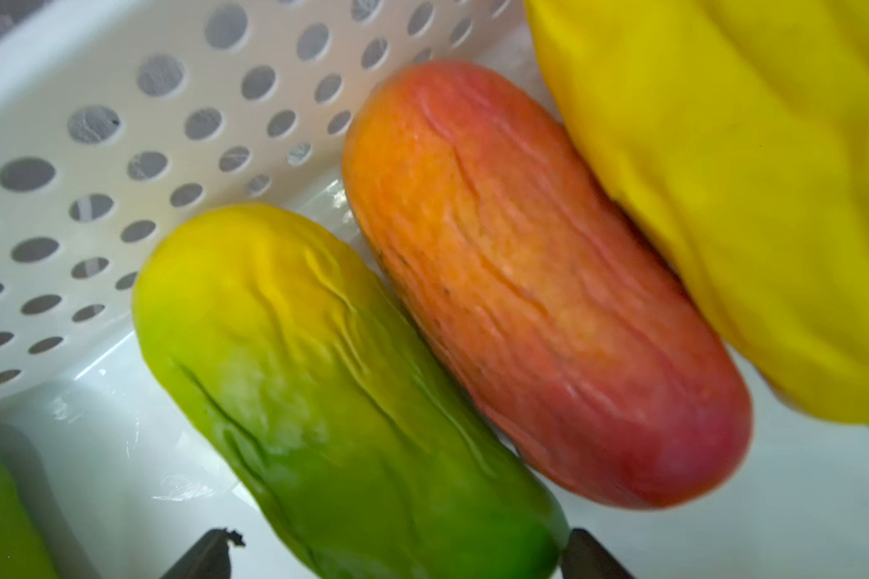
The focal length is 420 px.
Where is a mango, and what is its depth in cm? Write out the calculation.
Position in the image: (550, 308)
Edge pixels: (382, 85), (693, 497)
Size in pixels = √((693 - 382)² + (497 - 85)²) = 516 px
Real size ≈ 10.5 cm
Depth = focal length · real size / size in pixels = 420 · 10.5 / 516 = 8.5 cm
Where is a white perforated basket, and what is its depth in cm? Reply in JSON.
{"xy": [177, 92], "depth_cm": 8.2}
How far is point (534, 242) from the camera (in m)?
0.085
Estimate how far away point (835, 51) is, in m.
0.062
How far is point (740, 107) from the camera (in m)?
0.070
